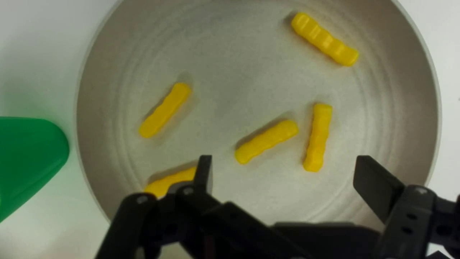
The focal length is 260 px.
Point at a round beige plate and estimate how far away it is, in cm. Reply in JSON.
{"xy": [222, 45], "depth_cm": 19.9}
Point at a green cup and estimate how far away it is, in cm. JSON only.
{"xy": [34, 145], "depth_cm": 19.0}
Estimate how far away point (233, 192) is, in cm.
22.7
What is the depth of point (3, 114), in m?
0.23
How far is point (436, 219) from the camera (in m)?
0.11
